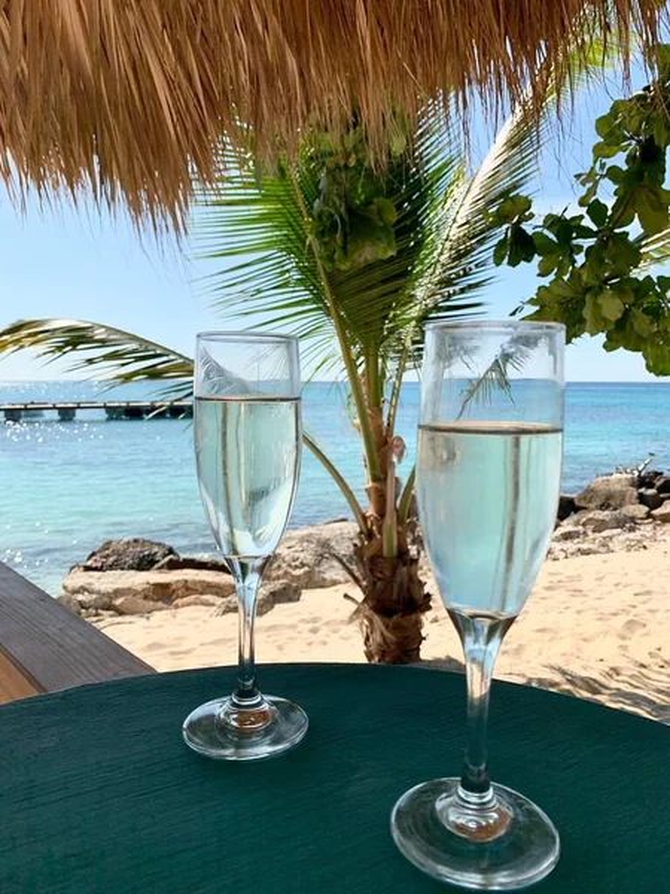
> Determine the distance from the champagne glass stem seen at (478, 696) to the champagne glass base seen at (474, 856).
5.8 centimeters
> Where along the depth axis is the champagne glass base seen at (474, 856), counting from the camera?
42.7 centimeters
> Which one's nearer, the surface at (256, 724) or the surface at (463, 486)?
the surface at (463, 486)
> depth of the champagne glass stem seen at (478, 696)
43.5 centimeters
